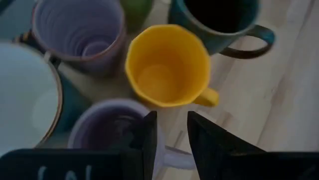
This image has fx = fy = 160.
Prompt: Which side would I find the white mug located at (x=25, y=100) on relative to my fingers, left or right?
Response: Left

Prompt: Along the gripper's forward direction, how far do the fingertips have left to the white mug located at (x=25, y=100)?
Response: 0.009 m

Prompt: To aim straight at the white mug located at (x=25, y=100), how far up or down in the gripper's own frame should the gripper travel?
Response: 0.010 m up

